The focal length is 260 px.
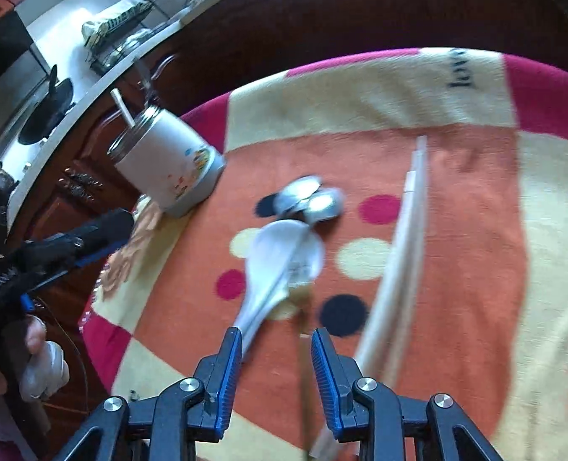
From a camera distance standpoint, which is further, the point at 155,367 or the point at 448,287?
the point at 155,367

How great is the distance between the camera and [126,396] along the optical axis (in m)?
0.204

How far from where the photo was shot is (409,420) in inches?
2.19

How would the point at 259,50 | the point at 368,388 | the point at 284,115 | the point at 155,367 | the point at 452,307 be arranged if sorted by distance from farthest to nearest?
the point at 259,50, the point at 284,115, the point at 155,367, the point at 452,307, the point at 368,388

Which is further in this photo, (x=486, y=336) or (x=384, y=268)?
(x=384, y=268)

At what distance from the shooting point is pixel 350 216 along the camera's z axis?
0.632ft

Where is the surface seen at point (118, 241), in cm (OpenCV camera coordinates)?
(-10.2, 0.3, 13.7)

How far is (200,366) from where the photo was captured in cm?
8.2

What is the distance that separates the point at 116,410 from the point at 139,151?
262mm

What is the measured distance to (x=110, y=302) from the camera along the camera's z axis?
31.8 cm

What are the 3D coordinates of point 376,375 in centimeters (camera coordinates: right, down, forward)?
(5.4, 8.0, 12.3)

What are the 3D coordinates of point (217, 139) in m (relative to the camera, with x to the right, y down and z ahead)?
(-0.092, -0.133, 0.349)

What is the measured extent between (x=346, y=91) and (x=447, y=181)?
0.455 feet

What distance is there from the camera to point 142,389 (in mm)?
199

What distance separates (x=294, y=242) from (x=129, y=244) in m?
0.318

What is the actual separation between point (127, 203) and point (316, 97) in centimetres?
78.9

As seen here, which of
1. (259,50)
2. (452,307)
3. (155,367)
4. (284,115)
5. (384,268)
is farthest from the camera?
(259,50)

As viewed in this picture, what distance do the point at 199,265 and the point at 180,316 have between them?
0.055 meters

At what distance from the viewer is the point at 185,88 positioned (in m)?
0.906

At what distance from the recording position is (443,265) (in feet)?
0.455

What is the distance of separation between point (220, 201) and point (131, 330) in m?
0.191

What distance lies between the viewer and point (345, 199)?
204 mm
